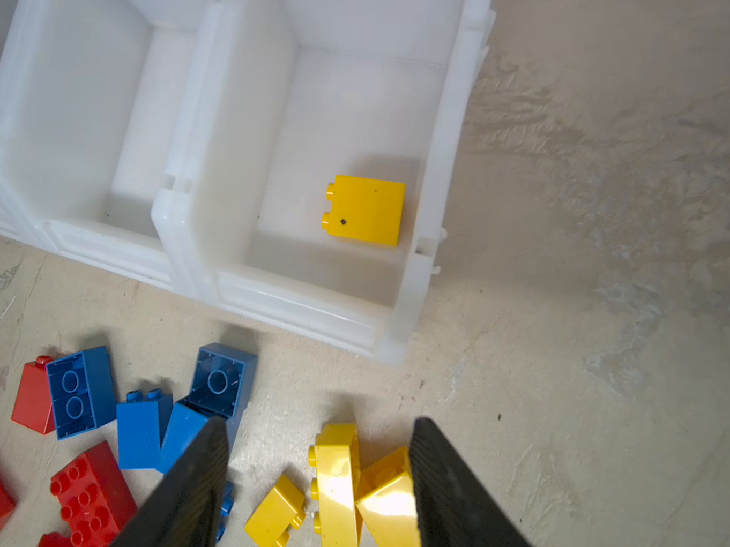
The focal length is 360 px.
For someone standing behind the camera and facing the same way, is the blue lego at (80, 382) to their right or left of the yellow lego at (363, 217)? left
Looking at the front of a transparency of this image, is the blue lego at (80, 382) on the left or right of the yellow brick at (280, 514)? left
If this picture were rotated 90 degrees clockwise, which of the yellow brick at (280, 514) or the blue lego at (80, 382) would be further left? the yellow brick
